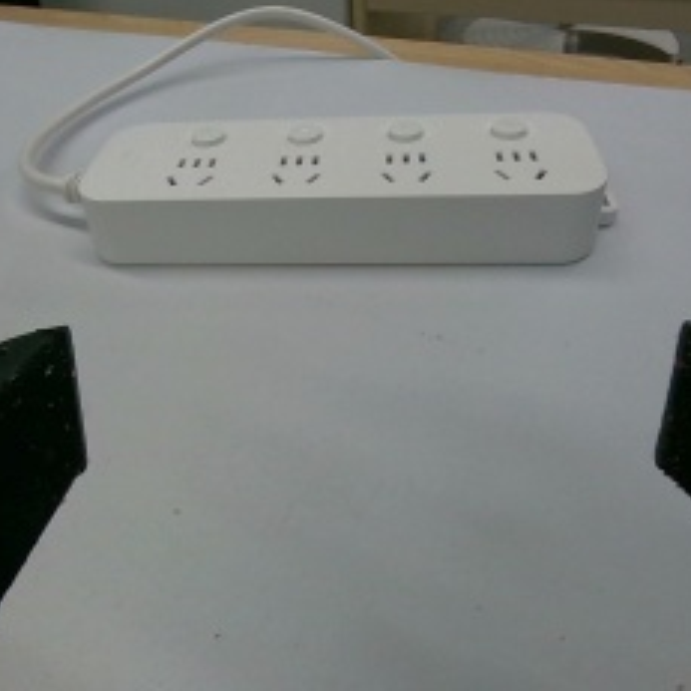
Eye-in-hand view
- How long is the power strip located at (453, 189), as best you can tell?
(a) 342 millimetres (b) 587 millimetres (c) 199 millimetres (d) 1009 millimetres
- c
